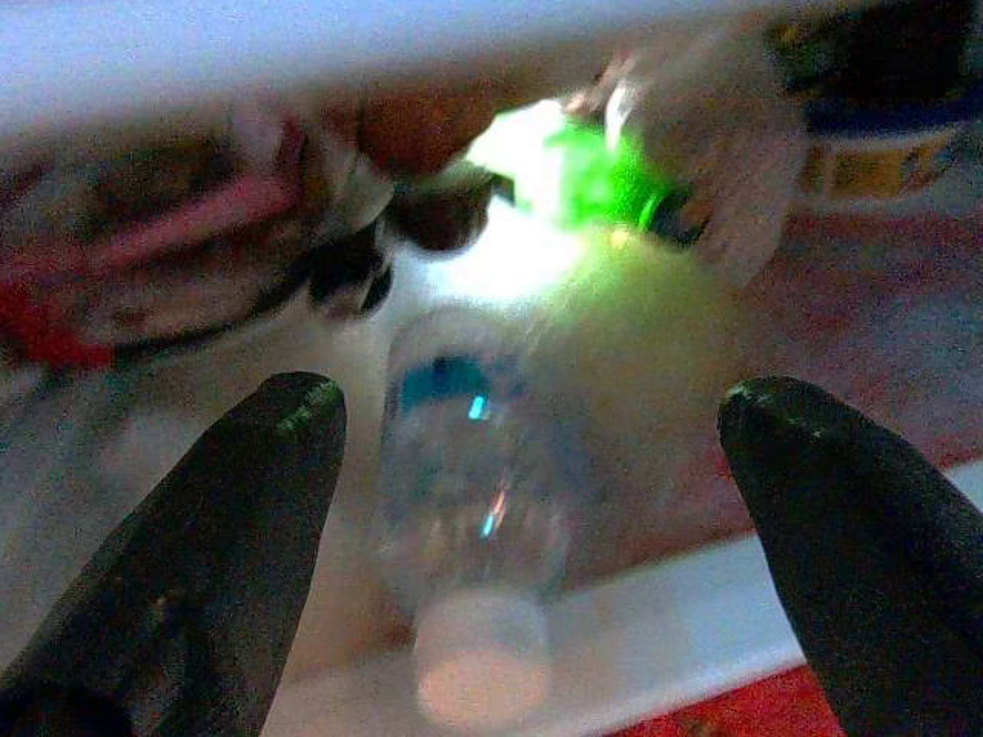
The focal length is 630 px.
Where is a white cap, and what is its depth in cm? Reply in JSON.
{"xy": [483, 645], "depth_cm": 12.2}
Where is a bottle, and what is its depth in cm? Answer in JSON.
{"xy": [455, 418], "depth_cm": 17.4}
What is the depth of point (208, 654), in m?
0.058
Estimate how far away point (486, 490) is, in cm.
15.4
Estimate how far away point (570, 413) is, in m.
0.241
